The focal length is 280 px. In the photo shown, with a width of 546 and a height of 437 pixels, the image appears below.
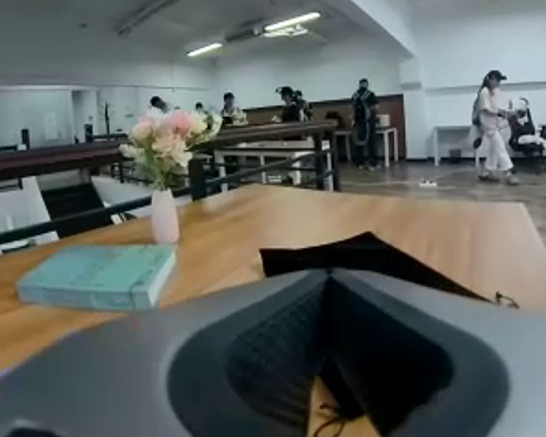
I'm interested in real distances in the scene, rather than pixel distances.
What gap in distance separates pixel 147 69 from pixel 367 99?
4542 millimetres

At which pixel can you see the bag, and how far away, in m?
(350, 260), 0.493 m

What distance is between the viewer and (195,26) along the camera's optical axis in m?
4.85

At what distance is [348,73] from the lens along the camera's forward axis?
480.3cm

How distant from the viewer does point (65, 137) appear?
15.358 feet

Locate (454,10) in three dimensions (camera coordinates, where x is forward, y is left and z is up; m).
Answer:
(3.301, -3.157, 3.531)

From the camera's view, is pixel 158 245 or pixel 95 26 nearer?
pixel 158 245

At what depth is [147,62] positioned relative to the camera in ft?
16.82

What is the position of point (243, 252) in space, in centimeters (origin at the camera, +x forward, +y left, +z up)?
(58.7, 6.0, -7.0)

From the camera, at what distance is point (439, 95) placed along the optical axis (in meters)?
4.08

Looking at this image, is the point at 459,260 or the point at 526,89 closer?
the point at 459,260

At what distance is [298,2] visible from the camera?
153.66 inches

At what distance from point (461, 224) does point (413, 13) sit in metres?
5.28

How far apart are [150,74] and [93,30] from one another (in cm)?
145.1

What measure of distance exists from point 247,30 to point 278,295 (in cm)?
575.5

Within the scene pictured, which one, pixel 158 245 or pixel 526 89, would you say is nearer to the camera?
pixel 158 245

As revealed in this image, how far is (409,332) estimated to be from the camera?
7.0cm

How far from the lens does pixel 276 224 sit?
72.2 cm
